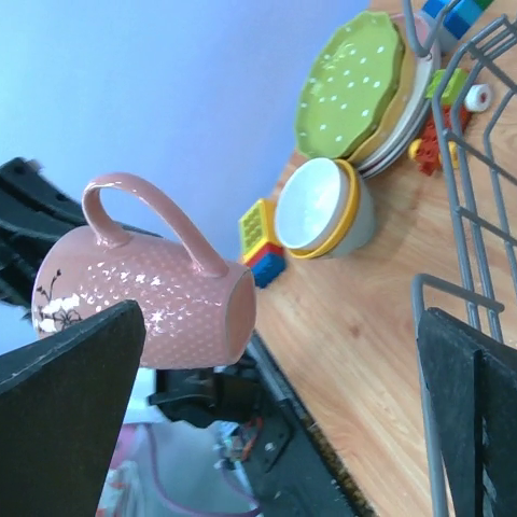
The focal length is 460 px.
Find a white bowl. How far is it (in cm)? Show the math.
Position in the image: (313, 194)
Endpoints: (288, 248), (332, 161)
Apparent size = √((332 − 288)² + (248 − 161)²) = 97 px
Actual size ≈ 11.2 cm
Depth = focal length × actual size ÷ apparent size = 460 × 11.2 ÷ 97 = 53.1 cm
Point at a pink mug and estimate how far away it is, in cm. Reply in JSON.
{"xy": [110, 264], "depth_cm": 23.8}
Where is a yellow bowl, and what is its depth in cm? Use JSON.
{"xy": [301, 253], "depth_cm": 53.3}
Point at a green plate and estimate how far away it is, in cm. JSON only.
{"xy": [351, 85], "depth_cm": 58.0}
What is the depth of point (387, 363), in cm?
48.8
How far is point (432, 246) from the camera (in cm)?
48.9
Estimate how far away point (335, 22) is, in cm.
77.7
